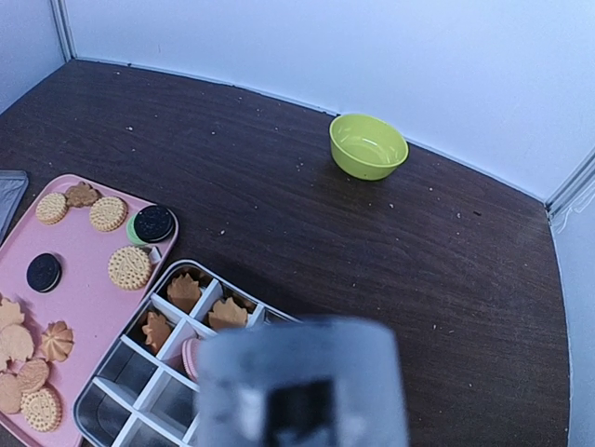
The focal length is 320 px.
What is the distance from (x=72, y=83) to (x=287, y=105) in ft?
1.53

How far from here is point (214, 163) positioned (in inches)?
16.31

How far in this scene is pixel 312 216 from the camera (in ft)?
1.27

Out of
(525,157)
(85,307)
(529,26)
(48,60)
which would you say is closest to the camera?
(85,307)

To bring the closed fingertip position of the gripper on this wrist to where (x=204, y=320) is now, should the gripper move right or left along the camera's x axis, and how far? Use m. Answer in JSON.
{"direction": "left", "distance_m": 0.089}

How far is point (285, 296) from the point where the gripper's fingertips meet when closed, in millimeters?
230

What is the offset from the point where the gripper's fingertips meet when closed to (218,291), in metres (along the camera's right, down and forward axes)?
(-0.077, 0.008, 0.177)

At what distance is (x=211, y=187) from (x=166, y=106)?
0.684ft

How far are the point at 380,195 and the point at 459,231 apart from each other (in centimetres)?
12.8

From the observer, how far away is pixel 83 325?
0.26 meters

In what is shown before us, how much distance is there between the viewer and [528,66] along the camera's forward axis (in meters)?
0.36

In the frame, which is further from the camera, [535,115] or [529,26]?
[535,115]

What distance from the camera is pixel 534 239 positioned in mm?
435

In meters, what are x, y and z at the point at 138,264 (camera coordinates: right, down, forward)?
(-0.168, 0.044, 0.291)

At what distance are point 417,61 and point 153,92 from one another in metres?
0.46

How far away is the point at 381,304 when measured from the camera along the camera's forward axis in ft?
1.09

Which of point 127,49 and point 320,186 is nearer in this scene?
point 320,186

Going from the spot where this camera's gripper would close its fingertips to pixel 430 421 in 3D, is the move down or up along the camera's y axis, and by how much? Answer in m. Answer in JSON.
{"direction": "down", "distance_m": 0.148}

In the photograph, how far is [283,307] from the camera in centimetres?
31.2

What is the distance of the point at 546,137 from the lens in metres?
0.43

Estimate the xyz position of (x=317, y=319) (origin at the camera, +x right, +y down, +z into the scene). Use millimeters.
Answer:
(16, 100, 311)

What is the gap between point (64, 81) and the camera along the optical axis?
0.50 metres

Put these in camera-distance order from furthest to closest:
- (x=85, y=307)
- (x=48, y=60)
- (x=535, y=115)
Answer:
(x=48, y=60) → (x=535, y=115) → (x=85, y=307)

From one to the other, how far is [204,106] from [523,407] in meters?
0.64

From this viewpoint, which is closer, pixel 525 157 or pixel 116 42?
pixel 525 157

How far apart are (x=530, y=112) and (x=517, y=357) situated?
38.7cm

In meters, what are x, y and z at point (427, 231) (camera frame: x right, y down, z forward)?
(0.168, 0.014, 0.403)
